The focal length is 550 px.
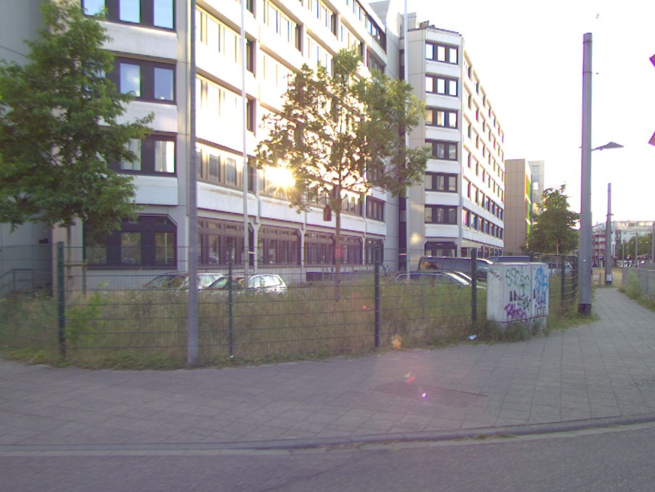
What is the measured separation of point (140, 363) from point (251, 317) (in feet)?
7.62

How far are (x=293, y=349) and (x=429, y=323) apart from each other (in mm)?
2815

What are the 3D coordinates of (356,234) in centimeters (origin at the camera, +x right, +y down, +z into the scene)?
(249, -90, 4644)

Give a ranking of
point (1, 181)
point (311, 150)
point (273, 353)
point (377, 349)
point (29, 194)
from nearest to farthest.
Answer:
point (273, 353)
point (377, 349)
point (311, 150)
point (29, 194)
point (1, 181)

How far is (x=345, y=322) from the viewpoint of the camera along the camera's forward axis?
8.97m

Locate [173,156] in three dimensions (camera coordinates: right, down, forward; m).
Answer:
(-6.99, -3.90, 25.53)

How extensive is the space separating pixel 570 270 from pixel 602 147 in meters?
3.39

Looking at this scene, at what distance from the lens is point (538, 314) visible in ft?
37.2

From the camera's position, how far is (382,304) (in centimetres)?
1066

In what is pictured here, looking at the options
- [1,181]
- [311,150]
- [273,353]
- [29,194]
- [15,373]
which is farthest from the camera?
[1,181]

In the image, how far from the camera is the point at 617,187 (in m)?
35.6

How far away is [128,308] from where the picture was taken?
9599 mm

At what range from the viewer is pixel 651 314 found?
1522 centimetres

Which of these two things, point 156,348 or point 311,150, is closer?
point 156,348

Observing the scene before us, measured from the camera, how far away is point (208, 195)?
87.8 feet

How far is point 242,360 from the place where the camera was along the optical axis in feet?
26.2

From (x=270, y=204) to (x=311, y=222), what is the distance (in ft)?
20.0

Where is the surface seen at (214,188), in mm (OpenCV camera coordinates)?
(-5500, -2703, 27403)

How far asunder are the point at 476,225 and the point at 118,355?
6264 cm

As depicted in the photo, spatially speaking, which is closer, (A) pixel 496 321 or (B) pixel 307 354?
(B) pixel 307 354

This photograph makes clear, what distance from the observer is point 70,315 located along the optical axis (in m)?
8.16

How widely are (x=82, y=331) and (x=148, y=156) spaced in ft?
55.2

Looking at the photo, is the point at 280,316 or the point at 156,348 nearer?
the point at 156,348
